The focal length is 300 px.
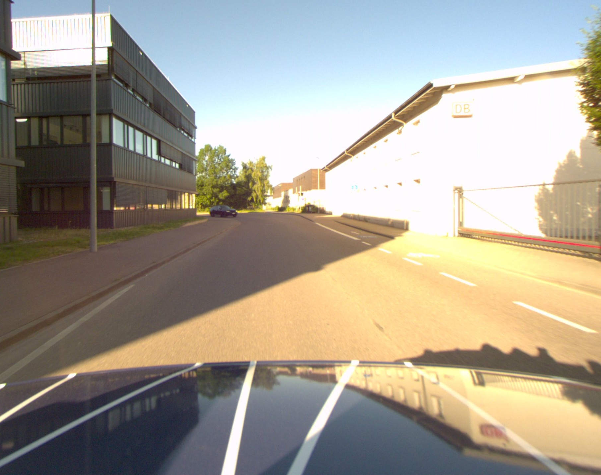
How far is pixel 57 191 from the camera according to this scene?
1604cm

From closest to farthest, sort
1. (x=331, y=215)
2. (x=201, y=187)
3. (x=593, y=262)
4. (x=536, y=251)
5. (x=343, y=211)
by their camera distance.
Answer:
1. (x=593, y=262)
2. (x=536, y=251)
3. (x=343, y=211)
4. (x=331, y=215)
5. (x=201, y=187)

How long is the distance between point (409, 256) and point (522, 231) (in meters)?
7.14

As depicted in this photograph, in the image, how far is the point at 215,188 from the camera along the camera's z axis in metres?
62.2

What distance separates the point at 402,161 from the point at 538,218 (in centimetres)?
659

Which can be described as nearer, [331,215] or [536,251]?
[536,251]

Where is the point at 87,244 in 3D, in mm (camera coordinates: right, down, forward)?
(-8087, 273, 10319)

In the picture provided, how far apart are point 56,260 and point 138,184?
10025mm

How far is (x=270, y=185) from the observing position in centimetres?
6657

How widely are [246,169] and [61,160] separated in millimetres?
52908

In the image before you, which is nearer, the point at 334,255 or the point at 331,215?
the point at 334,255

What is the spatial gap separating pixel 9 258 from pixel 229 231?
12134 millimetres

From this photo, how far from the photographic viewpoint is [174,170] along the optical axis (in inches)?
920

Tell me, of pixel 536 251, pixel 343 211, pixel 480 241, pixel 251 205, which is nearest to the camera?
pixel 536 251

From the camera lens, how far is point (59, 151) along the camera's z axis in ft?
45.2

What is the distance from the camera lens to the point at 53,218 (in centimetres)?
1419

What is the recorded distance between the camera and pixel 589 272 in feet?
26.4

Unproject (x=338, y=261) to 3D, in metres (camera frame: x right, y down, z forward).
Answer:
(1.03, 0.66, 9.26)

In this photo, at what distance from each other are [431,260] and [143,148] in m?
17.3

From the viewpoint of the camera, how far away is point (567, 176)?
1445 cm

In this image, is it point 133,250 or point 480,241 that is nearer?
point 133,250

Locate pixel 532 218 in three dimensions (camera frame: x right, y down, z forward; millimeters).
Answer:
(9627, -911, 14542)

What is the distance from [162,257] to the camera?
9027mm
